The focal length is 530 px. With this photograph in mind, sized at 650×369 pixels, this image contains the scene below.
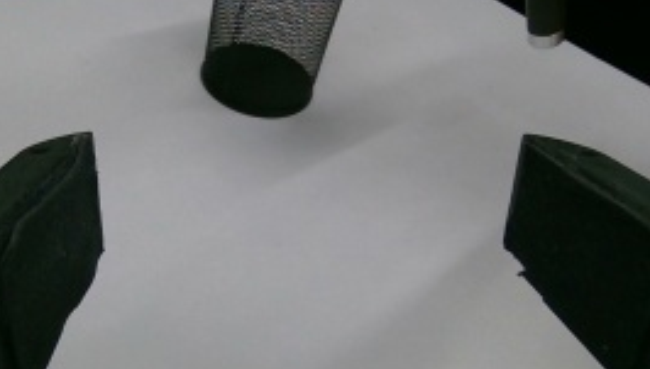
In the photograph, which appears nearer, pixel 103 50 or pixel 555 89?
pixel 103 50

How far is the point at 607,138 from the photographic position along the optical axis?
471mm

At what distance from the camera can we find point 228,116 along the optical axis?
0.349 m

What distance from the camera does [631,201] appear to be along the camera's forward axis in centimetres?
8.2

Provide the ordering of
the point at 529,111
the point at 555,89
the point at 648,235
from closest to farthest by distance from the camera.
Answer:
the point at 648,235 < the point at 529,111 < the point at 555,89

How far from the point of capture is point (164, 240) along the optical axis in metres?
0.267

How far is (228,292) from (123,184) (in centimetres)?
8.7

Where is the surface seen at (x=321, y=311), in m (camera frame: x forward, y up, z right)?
(0.266, -0.063, -0.003)

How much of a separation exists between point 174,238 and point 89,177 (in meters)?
0.184

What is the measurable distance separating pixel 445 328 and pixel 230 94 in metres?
0.195

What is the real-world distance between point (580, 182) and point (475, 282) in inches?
9.14

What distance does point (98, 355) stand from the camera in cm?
21.7

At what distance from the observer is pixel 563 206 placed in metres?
0.092

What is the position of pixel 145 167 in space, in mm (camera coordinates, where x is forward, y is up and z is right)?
(297, 10, -104)

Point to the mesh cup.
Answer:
(279,18)

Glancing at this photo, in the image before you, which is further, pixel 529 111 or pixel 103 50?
pixel 529 111

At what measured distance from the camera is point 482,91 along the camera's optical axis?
18.45 inches

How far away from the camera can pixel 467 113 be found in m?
0.436
